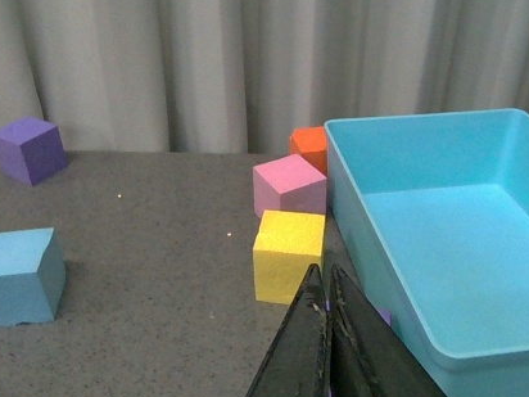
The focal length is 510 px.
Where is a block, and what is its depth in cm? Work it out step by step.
Position in the image: (18, 273)
Edge pixels: (12, 232), (22, 323)
Size in the image = √((22 - 12)² + (323 - 232)²) = 92 px
Real size ≈ 8.1 cm
Distance from the camera = focal length · real size / size in the image = 510 · 8.1 / 92 = 44.9 cm
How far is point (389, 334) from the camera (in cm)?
7.9
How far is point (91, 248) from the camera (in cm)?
54.5
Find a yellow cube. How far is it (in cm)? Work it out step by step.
Position in the image: (289, 237)
Edge pixels: (283, 303), (291, 213)
Size in the image = √((291 - 283)² + (303 - 213)²) = 90 px
Real size ≈ 8.4 cm
Distance from the camera = focal length · real size / size in the image = 510 · 8.4 / 90 = 47.6 cm
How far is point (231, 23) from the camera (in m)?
0.635
